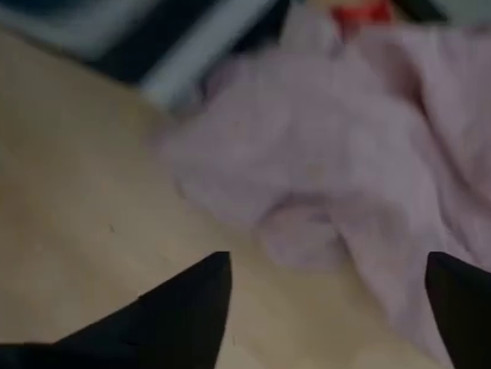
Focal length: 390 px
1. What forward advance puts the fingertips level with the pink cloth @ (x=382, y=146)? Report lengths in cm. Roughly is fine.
18
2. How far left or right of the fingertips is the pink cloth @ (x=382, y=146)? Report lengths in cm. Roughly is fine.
right by 5
